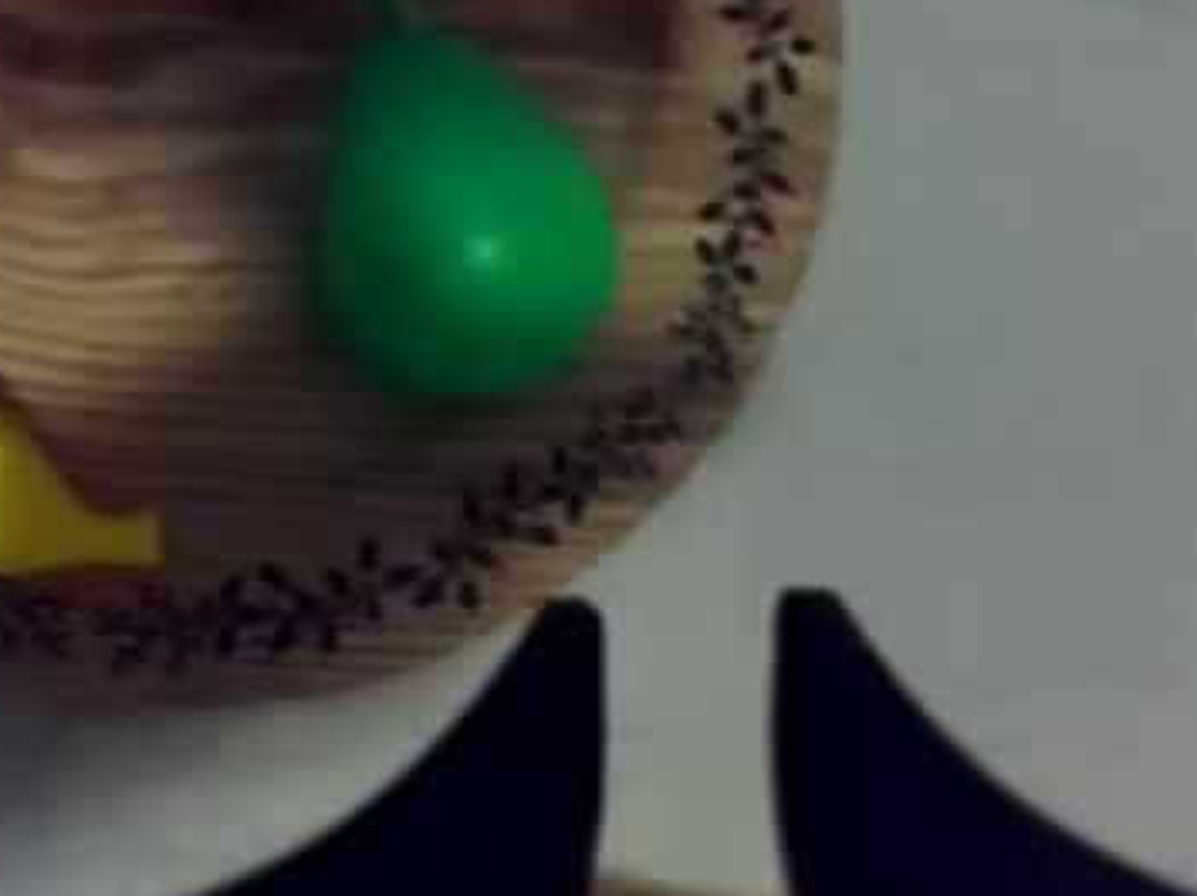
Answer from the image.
Query: Does the pear have a width larger than 20 centimeters?
Result: No.
